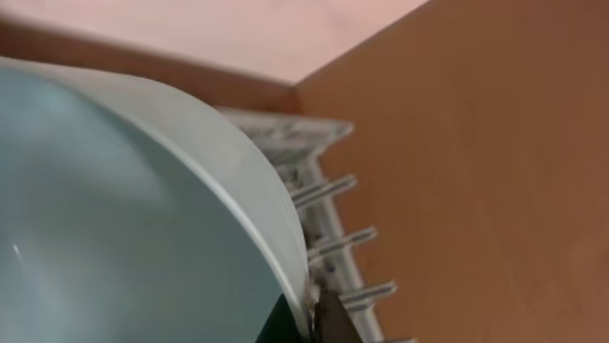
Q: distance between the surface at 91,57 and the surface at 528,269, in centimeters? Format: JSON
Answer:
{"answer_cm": 46.0}
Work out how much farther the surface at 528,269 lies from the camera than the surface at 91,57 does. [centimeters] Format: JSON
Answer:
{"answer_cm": 9.9}
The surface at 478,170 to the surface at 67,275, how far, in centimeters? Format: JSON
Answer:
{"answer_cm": 43.2}
